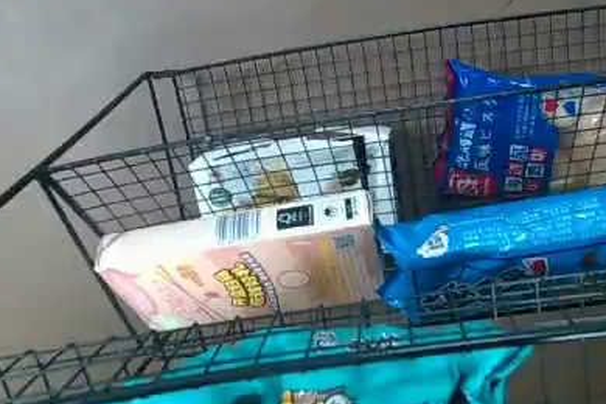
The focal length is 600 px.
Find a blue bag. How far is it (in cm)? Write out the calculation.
Location: (449, 255)
Opposite edges: (582, 190), (599, 269)
Apparent span = sqrt((599 - 582)**2 + (269 - 190)**2) = 81 px
True span ~ 4.4 cm
Distance from the camera = focal length * true span / apparent span = 600 * 4.4 / 81 = 32.6 cm
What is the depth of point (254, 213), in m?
0.335
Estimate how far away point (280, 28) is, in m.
0.499
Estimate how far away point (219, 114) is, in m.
0.515
